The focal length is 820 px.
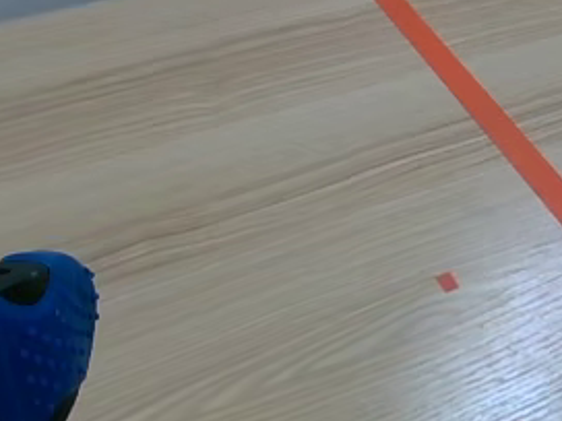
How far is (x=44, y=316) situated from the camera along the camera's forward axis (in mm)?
103

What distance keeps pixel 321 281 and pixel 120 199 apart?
0.382ft

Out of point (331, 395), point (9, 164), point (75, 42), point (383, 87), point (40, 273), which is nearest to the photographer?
point (40, 273)

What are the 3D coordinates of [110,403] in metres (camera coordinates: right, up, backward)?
(-0.072, -0.082, -0.349)

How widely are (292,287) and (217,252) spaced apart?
43mm

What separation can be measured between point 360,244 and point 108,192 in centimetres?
13.5

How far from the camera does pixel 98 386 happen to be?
354 mm

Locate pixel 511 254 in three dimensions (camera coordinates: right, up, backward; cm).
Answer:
(11.5, -2.2, -39.6)

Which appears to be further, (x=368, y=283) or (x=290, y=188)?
(x=290, y=188)

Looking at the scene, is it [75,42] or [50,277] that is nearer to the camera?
[50,277]

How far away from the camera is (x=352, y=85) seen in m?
0.49

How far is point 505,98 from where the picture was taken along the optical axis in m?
0.48

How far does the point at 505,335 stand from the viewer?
36.4 cm

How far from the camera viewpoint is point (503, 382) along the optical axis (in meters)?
0.35

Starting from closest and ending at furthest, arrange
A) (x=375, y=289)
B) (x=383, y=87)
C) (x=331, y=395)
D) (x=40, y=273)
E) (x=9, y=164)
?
(x=40, y=273), (x=331, y=395), (x=375, y=289), (x=9, y=164), (x=383, y=87)

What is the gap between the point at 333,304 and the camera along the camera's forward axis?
0.38 meters

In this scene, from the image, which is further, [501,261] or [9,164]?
[9,164]

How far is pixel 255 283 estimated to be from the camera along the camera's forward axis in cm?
39.0

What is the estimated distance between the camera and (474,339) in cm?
36.3

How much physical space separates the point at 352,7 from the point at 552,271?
242 millimetres

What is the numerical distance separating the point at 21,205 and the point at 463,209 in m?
0.23

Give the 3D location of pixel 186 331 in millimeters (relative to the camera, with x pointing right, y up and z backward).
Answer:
(-42, -55, -372)

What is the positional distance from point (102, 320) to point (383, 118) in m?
0.20
